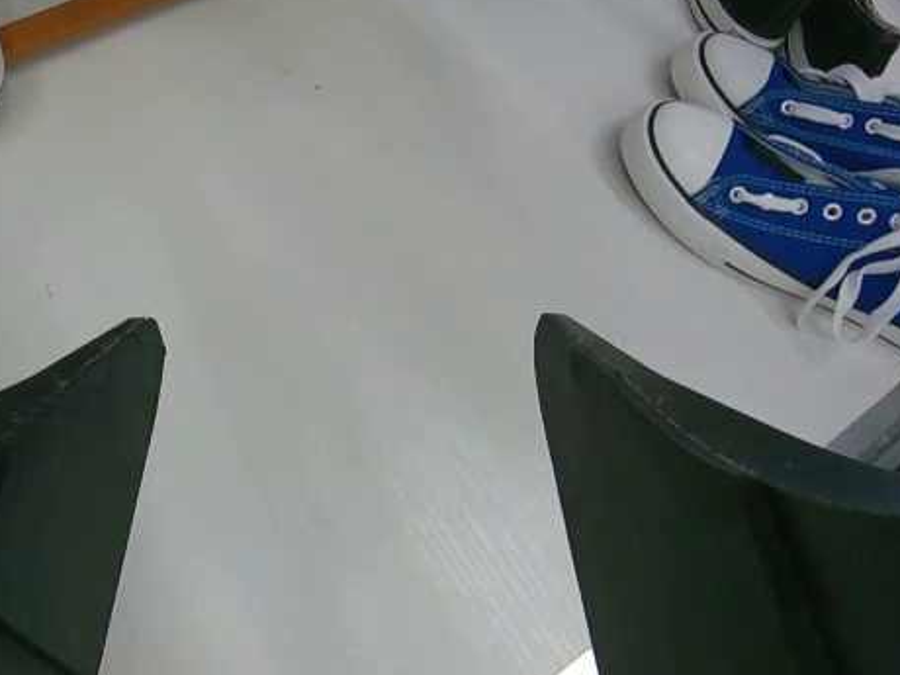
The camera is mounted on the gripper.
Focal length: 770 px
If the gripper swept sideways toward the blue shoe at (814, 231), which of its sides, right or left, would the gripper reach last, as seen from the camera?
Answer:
Right
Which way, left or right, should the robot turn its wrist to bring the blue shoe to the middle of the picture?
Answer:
Right
